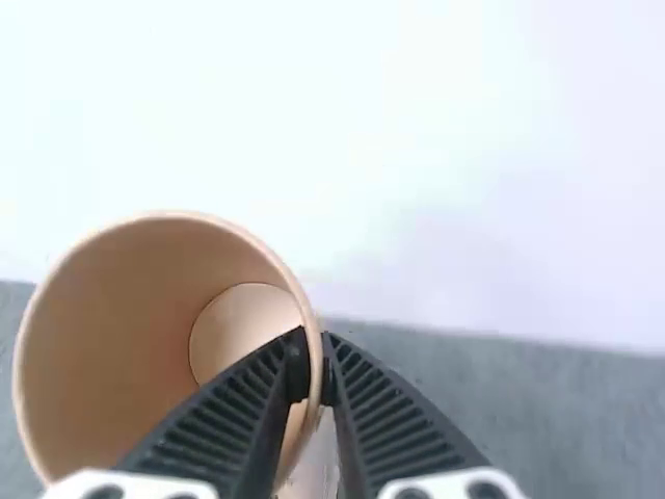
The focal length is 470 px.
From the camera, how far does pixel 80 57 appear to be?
35.9cm

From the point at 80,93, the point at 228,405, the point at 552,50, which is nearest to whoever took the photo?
the point at 228,405

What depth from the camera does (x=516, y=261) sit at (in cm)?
44.0

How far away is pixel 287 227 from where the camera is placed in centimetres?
44.8

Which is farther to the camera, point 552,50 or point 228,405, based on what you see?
point 552,50

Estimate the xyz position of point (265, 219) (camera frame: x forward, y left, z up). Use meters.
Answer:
(0.447, 0.074, 0.029)

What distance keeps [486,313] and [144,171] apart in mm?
356

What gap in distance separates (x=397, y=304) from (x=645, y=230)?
231 mm

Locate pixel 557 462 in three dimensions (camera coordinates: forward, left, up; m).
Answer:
(0.385, -0.176, -0.174)

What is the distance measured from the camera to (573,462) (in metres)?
0.385

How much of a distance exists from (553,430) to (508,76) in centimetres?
29.4

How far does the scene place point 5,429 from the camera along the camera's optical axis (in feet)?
1.326

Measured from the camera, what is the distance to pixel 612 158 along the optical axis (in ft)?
1.203

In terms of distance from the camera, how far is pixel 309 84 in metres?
0.355

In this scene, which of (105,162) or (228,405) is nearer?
(228,405)

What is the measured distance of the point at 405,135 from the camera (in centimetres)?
37.2

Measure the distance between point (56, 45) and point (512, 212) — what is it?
1.268 feet
